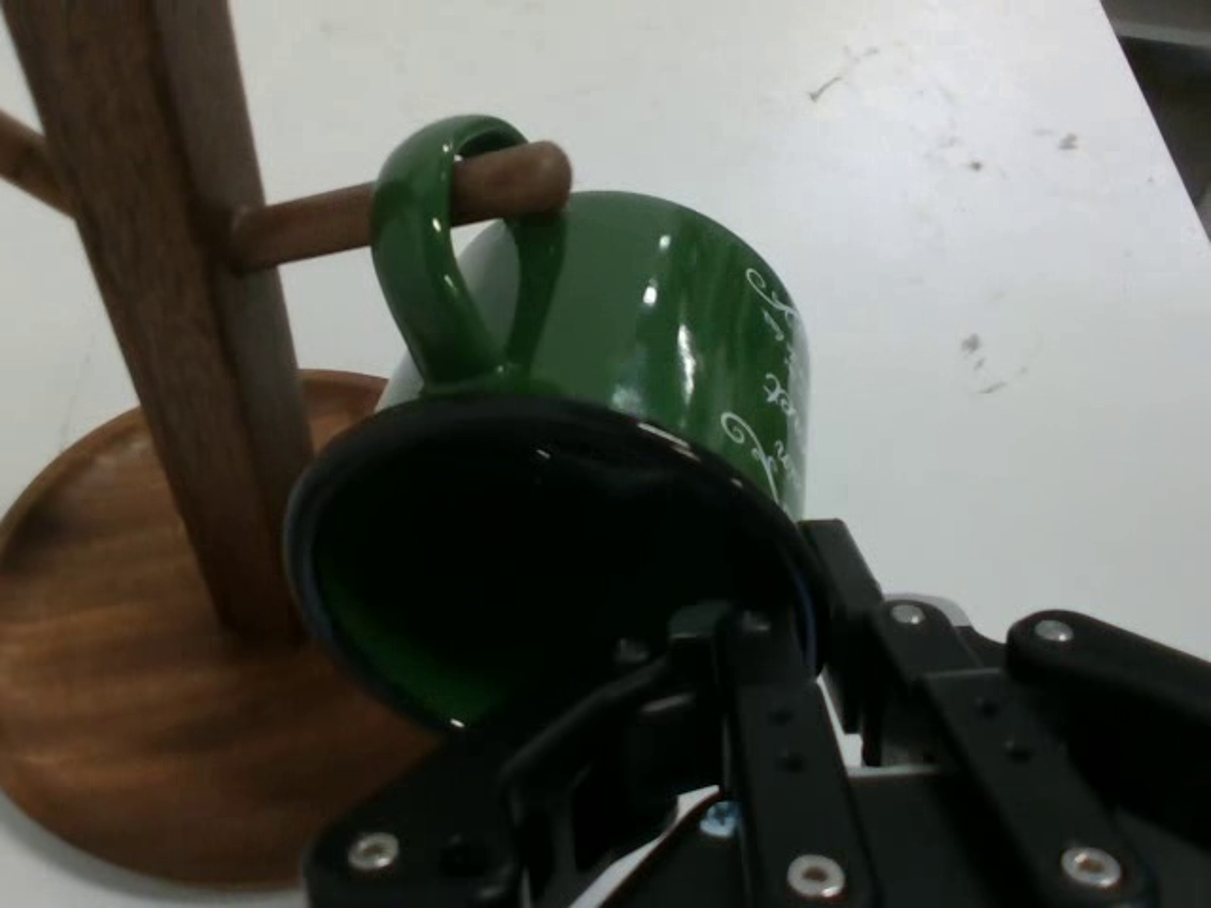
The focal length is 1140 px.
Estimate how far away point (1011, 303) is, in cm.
41.1
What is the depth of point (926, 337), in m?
0.395
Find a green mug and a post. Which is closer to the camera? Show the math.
Green mug: at (574, 471), depth ≈ 24.1 cm
Post: at (137, 86), depth ≈ 15.5 cm
Compare the depths: 15.5 < 24.1
Closer to the camera: post
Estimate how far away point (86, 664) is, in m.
0.259
